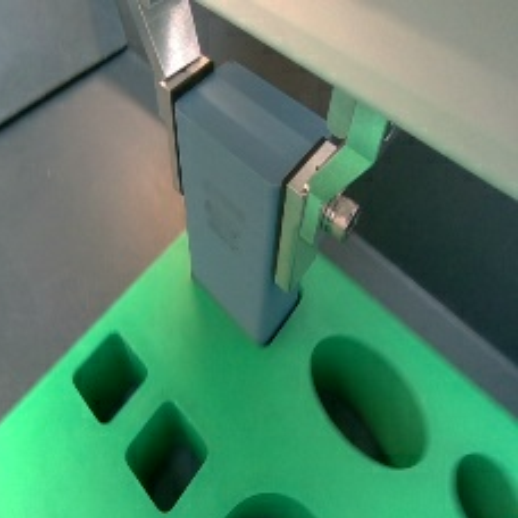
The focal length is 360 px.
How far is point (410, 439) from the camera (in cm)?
16.6
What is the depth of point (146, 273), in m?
0.19
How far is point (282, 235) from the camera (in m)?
0.12
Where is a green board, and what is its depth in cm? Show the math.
Position in the image: (164, 430)
Edges: (17, 408), (498, 408)
Apparent size = 498 - 17 = 481 px
Actual size ≈ 21.3 cm
Depth = focal length · actual size / apparent size = 360 · 21.3 / 481 = 15.9 cm
